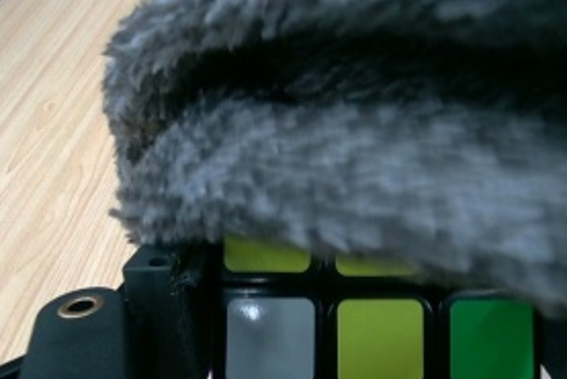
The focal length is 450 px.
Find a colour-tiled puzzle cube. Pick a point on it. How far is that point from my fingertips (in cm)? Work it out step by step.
Where the fingertips would meet: at (375, 237), depth ≈ 11.2 cm
Colour-tiled puzzle cube: at (377, 365), depth ≈ 8.2 cm
Forward = object depth - fingertip depth = 8.2 - 11.2 = -3.0 cm
Right of the fingertips ≈ -0.2 cm
Down from the fingertips ≈ 2.3 cm
Total distance = sqrt(forward^2 + right^2 + down^2) = sqrt((-3.0)^2 + (-0.2)^2 + 2.3^2) = 3.8 cm
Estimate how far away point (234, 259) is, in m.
0.083
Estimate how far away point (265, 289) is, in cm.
8.3
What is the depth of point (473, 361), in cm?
8.1
